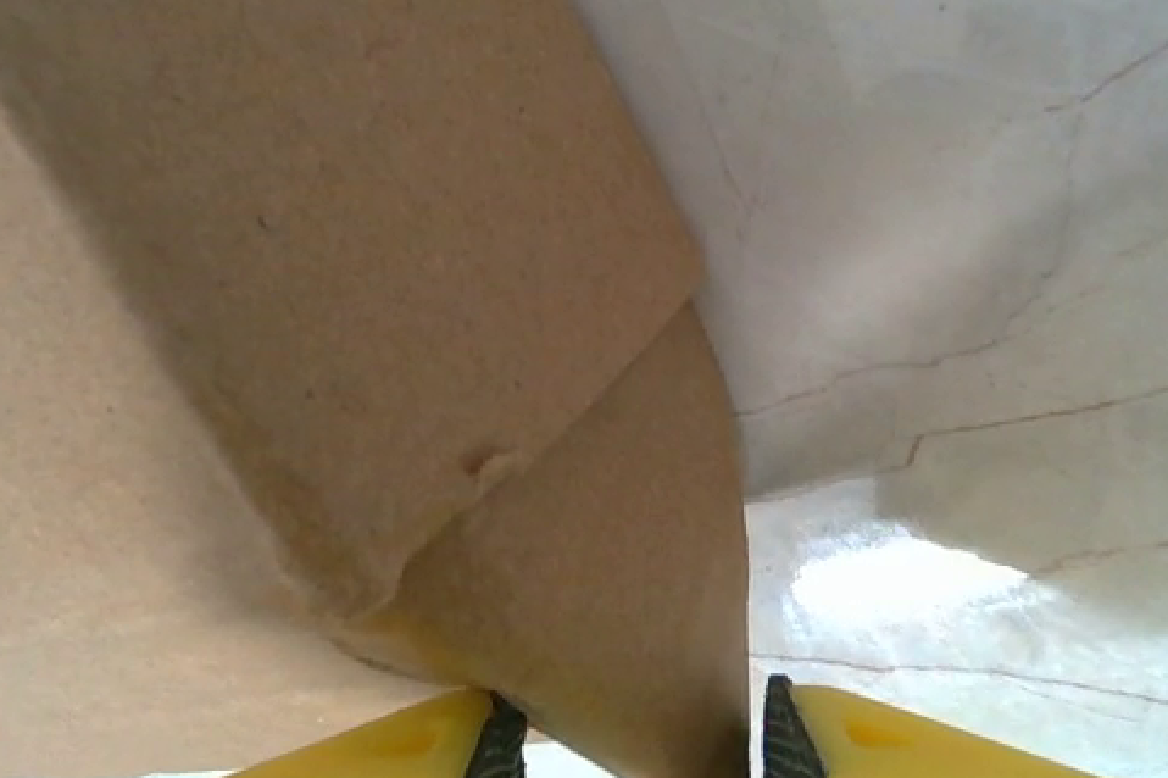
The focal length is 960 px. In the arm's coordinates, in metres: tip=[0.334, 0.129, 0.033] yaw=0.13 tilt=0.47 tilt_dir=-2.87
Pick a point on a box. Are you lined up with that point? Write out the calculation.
Box: at (618, 591)
Spot straight below the gripper: (645, 735)
Offset right in the image: about -0.003 m
Offset up in the image: about 0.018 m
Image right, in the arm's axes = (cos(yaw), sin(yaw)) = (cos(0.13), sin(0.13)) = (0.992, 0.130)
Image up, in the arm's axes = (-sin(yaw), cos(yaw)) = (-0.130, 0.992)
Move = offset right * image right + offset up * image up = -0.003 * (0.992, 0.130) + 0.018 * (-0.130, 0.992) = (-0.005, 0.017) m
Target = tip + move = (0.334, 0.129) + (-0.005, 0.017) = (0.329, 0.146) m
Length of the move = sqrt((-0.005)^2 + 0.017^2) = 0.018 m
Lined up (within 0.02 m)? 0.018 < 0.02, so yes
